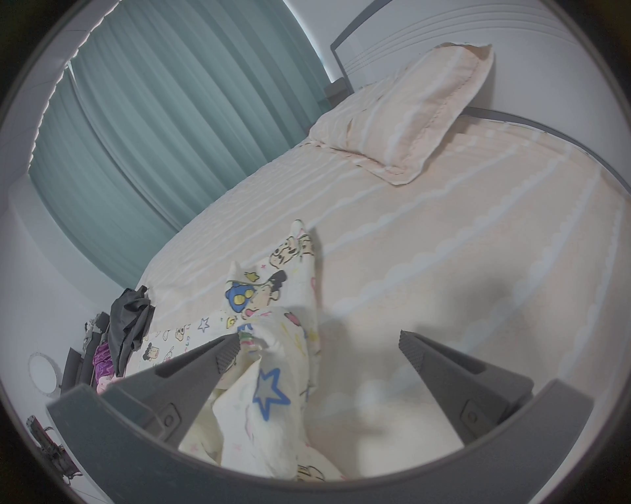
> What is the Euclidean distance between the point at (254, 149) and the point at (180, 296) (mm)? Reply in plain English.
Somewhere around 1198 mm.
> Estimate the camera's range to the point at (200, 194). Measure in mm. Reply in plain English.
Maybe 1214 mm.
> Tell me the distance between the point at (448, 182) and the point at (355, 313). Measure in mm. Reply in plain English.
The distance is about 217 mm.
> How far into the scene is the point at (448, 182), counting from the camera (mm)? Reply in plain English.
Close to 188 mm.
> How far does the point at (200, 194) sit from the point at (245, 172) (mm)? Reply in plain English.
Just about 435 mm.
